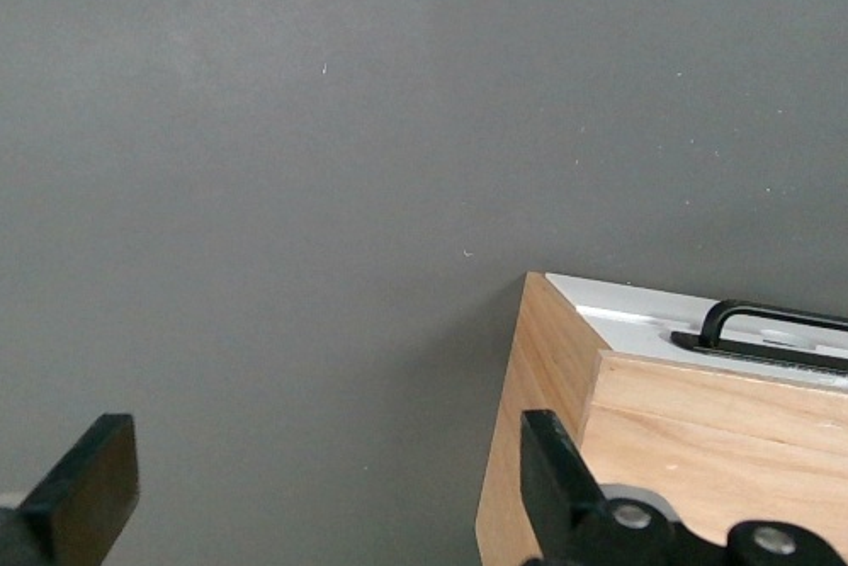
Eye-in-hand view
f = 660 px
Work out how far the handle @ 724,310 is from the camera's viewpoint. [cm]
43.6 cm.

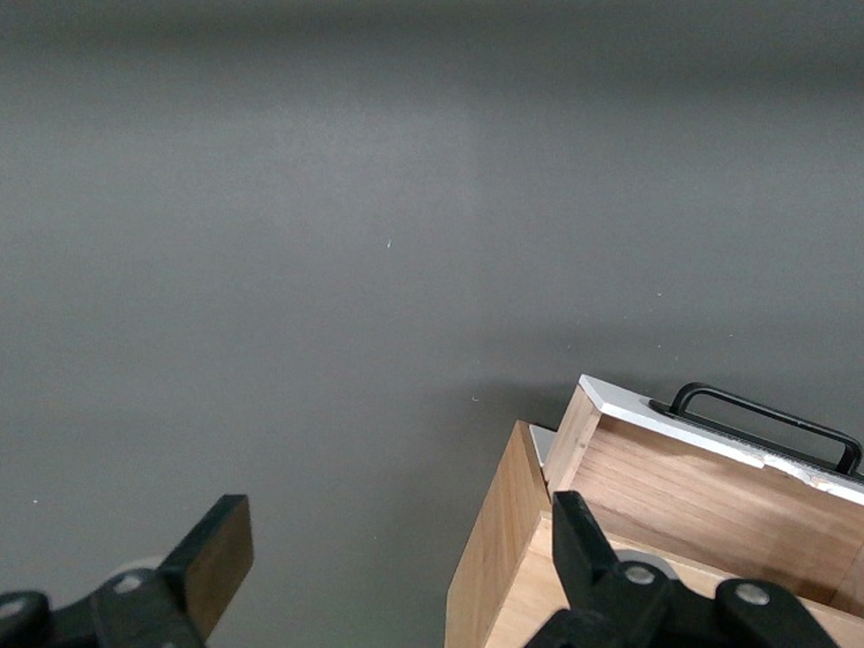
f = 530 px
Work out how far the handle @ 760,408 is from the camera's viewpoint. [cm]
44.2 cm.

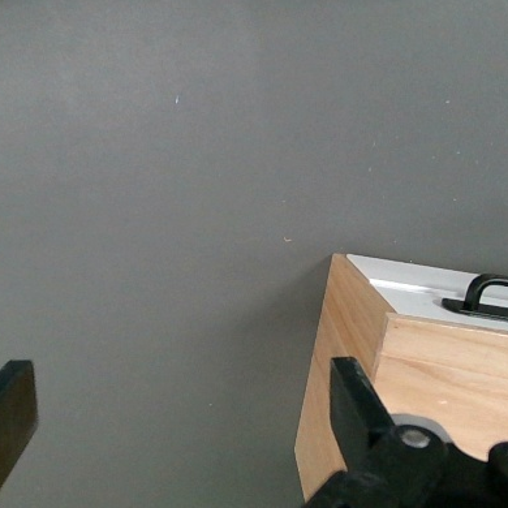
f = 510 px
Work out how far the handle @ 482,280 is from the camera's viewpoint. [cm]
44.1 cm.

